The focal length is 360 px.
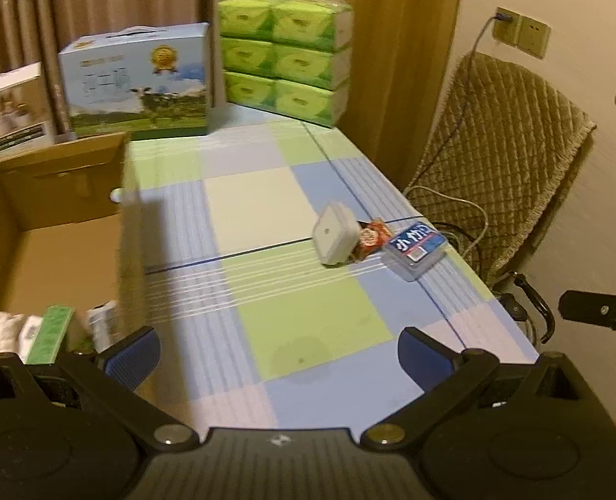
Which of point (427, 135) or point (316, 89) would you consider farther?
point (427, 135)

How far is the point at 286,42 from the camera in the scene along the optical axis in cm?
62.3

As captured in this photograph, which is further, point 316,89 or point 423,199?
point 423,199

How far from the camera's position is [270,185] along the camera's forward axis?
56.2 cm

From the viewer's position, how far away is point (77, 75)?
0.50 meters

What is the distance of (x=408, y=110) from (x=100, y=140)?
0.89 m

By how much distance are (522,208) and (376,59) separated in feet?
1.70

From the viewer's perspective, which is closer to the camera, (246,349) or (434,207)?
(246,349)

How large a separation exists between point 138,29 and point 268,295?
1.790 feet

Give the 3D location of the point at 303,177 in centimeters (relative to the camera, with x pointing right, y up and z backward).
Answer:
(-0.7, 11.9, -58.8)

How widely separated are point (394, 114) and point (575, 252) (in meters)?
0.63

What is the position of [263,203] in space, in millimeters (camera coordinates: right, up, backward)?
(-65, 68, -528)

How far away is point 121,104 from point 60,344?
0.48 m

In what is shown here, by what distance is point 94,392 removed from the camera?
0.07m

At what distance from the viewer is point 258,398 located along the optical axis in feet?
1.04

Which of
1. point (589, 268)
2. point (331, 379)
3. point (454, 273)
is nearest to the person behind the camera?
point (331, 379)

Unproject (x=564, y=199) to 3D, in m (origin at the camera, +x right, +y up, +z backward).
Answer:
(0.627, 0.118, -0.721)

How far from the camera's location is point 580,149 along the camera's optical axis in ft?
2.06

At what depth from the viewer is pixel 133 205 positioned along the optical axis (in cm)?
38.4

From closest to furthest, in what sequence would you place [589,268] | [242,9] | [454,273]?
[454,273], [242,9], [589,268]

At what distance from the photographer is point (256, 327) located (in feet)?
1.24

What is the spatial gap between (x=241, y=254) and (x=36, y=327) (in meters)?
0.26

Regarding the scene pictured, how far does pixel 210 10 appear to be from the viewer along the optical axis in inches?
48.57
